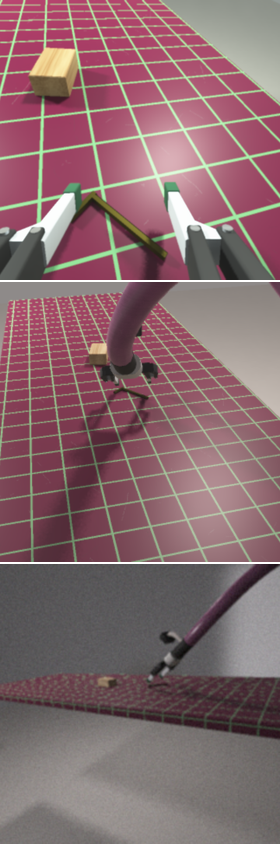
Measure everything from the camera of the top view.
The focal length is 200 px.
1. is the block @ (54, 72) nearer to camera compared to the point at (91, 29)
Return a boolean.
True
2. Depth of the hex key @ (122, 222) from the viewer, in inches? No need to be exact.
The camera is 6 inches from the hex key @ (122, 222).
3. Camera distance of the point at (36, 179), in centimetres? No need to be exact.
18 centimetres, roughly.
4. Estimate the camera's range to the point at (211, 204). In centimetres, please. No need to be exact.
Its depth is about 18 centimetres.
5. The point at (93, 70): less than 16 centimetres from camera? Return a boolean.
False
